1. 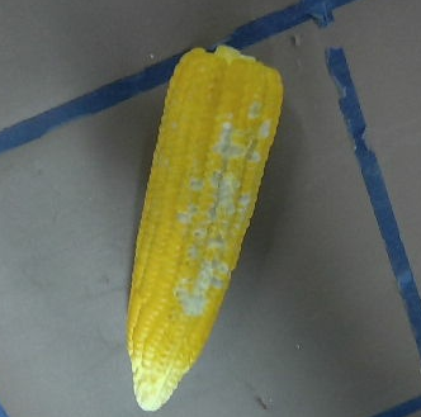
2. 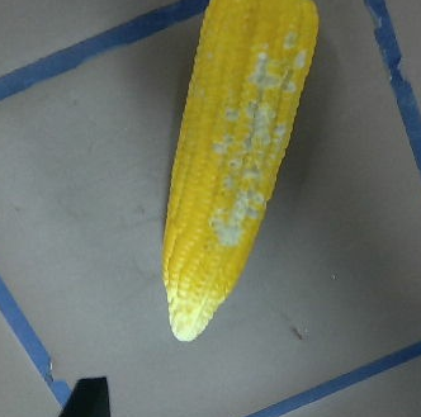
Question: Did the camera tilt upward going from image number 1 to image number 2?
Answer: no

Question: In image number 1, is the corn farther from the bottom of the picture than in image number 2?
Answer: no

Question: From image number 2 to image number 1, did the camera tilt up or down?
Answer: up

